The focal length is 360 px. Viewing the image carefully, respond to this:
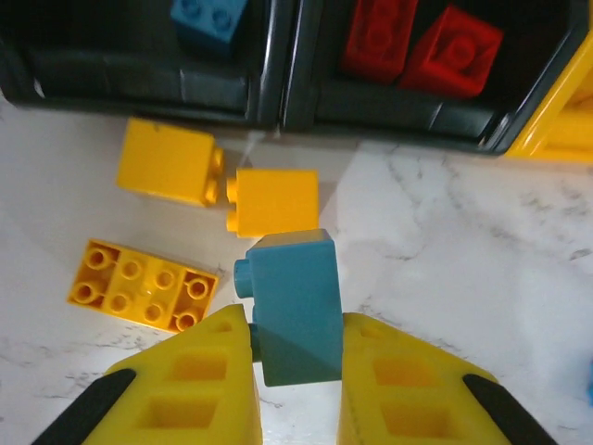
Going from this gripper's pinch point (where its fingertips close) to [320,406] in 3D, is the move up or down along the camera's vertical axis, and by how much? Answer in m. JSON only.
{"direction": "down", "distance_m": 0.072}

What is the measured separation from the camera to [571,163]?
0.756ft

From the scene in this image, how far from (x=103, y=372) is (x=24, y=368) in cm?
3.7

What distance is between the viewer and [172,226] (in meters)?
0.193

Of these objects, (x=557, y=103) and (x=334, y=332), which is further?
(x=557, y=103)

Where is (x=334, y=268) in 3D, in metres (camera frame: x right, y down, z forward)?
(0.009, 0.010, 0.080)

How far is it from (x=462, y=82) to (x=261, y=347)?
162 millimetres

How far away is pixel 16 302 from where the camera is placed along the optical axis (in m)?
0.180

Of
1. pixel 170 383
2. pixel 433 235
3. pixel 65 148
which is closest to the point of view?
pixel 170 383

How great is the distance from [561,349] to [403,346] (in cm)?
21.1

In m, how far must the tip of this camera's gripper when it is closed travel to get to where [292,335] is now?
0.015

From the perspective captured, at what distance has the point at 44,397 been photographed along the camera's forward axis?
0.587ft

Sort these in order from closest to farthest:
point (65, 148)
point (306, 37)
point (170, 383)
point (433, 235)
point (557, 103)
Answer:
point (170, 383) < point (306, 37) < point (557, 103) < point (65, 148) < point (433, 235)

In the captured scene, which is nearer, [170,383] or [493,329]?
[170,383]

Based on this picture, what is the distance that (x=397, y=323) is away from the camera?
0.207 meters

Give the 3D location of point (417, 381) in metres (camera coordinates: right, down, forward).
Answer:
(0.023, 0.030, 0.067)

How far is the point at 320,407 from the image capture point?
0.198 metres

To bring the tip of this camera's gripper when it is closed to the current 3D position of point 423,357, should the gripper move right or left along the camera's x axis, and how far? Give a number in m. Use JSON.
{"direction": "right", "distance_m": 0.024}

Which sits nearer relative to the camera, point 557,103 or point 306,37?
point 306,37

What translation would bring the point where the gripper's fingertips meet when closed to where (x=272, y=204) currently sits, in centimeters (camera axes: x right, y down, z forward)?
(-1.1, -3.7, 7.5)

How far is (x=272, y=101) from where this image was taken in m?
0.162

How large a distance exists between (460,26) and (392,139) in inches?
2.49

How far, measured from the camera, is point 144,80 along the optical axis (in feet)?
0.520

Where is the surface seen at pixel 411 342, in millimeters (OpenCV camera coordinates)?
(24, 25, 76)

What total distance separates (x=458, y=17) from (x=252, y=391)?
193mm

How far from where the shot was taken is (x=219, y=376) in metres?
0.072

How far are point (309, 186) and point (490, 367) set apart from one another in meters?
0.156
